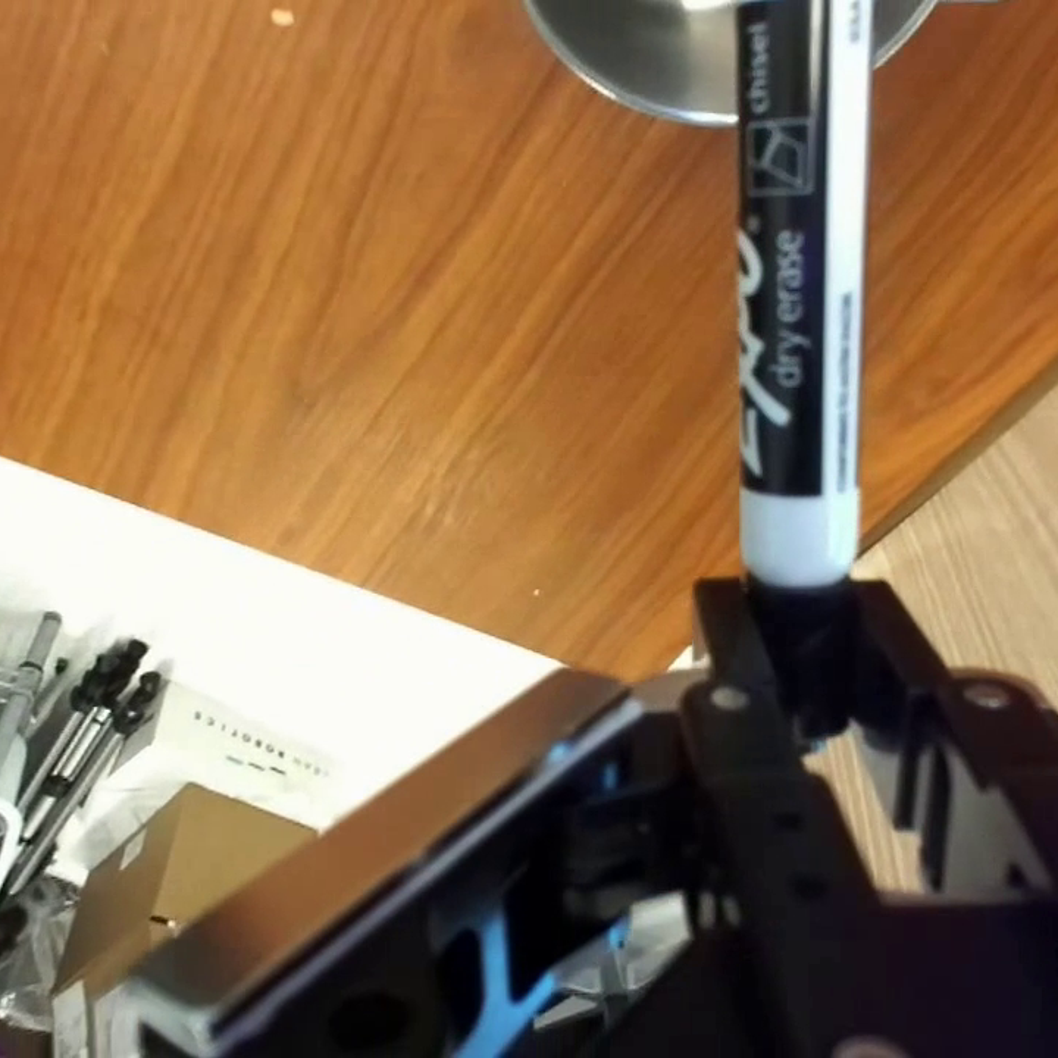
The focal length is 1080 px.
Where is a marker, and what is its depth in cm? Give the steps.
Location: (788, 394)
Edge pixels: (739, 294), (861, 294)
Size in the image = 861 − 739 = 122 px
Actual size ≈ 1.6 cm
Distance = focal length × actual size ÷ size in the image = 1080 × 1.6 ÷ 122 = 14.2 cm
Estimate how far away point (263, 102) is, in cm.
30.4
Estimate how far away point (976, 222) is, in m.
0.340
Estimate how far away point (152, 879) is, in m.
1.513
